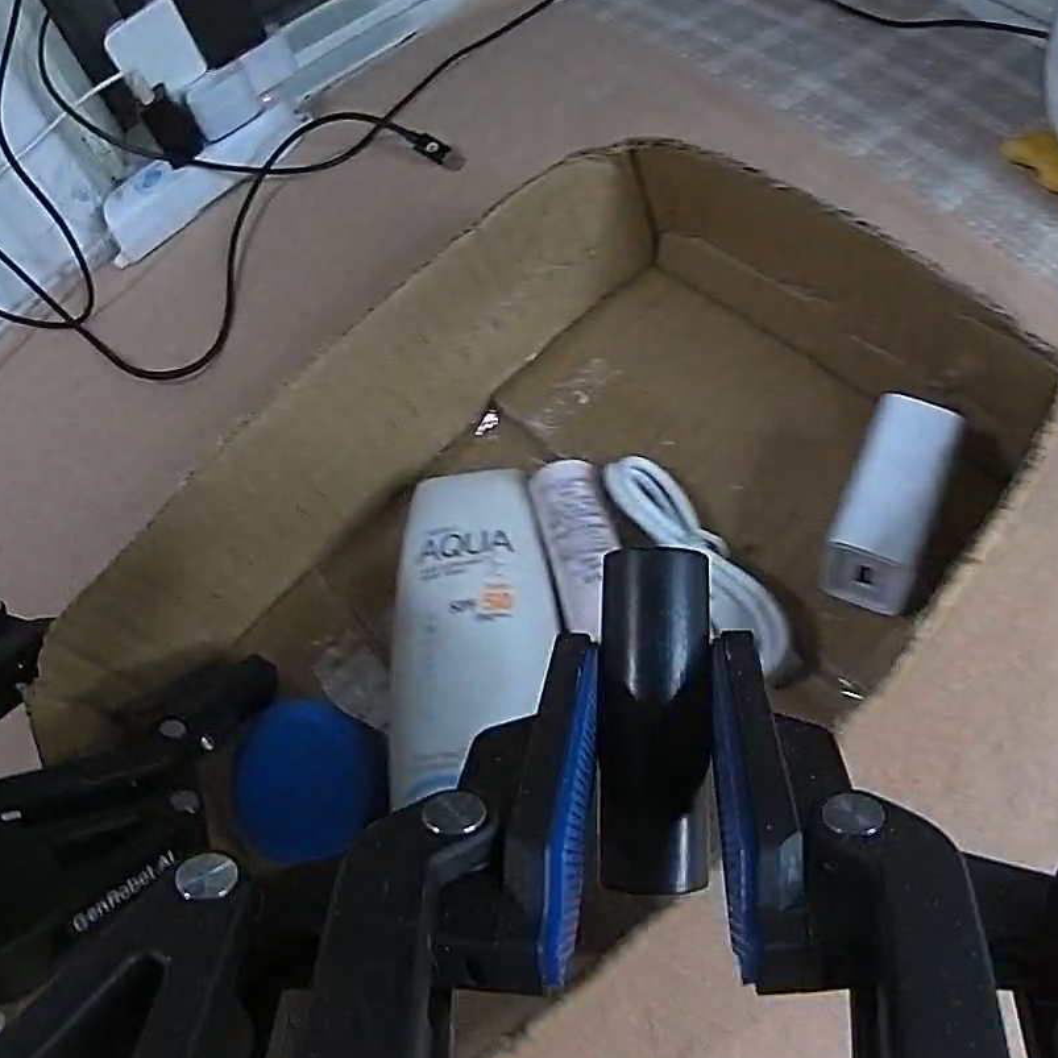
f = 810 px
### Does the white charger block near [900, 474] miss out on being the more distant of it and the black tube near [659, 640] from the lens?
No.

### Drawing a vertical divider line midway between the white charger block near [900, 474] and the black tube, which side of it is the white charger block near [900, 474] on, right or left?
Right.

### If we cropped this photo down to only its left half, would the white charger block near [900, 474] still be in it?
No.

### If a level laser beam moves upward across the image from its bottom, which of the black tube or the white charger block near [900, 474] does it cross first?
The black tube.

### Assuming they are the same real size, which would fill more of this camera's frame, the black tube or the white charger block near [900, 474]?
The black tube.

